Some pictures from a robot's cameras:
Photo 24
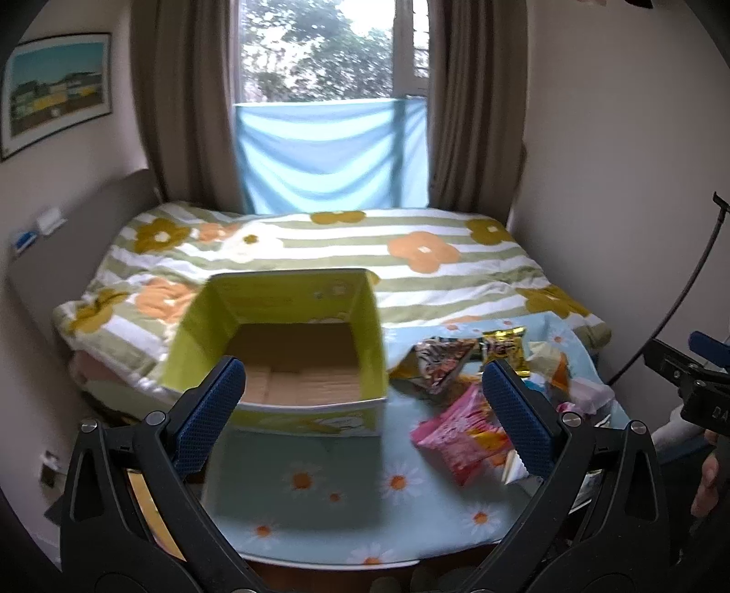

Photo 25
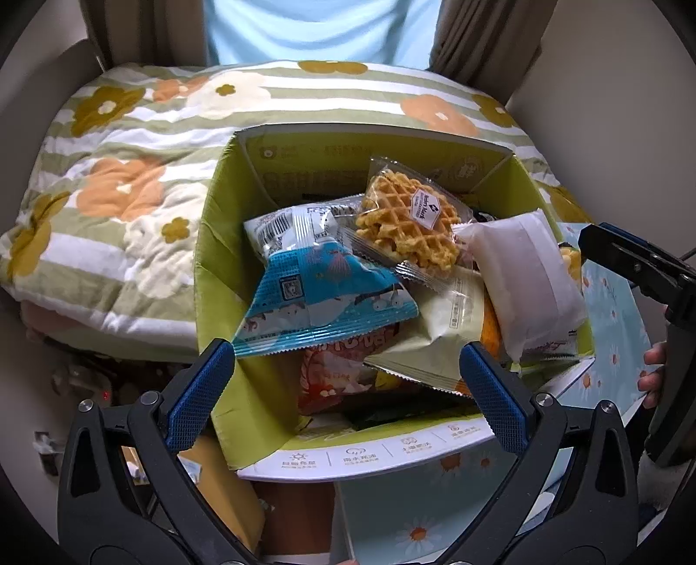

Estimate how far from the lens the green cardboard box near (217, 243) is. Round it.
0.18 m

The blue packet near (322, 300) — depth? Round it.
0.16 m

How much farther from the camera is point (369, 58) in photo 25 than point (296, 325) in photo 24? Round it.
0.47 m

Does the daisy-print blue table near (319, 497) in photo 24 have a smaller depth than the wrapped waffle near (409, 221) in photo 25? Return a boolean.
false

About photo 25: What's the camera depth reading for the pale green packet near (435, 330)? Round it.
0.17 m

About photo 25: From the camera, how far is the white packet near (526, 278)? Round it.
0.15 m

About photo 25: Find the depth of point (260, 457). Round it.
0.13 m

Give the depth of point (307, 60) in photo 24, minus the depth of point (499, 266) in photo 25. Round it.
1.03 m

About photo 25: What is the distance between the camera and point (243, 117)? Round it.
0.65 m

